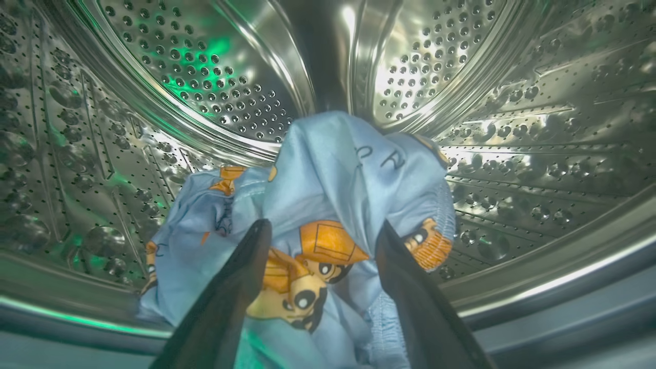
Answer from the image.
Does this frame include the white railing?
No.
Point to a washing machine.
512,153
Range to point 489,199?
The distance between the lens and point 489,199 is 10.0 inches.
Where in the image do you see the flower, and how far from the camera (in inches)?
I can't spot any flower.
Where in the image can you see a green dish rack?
I can't see the green dish rack here.
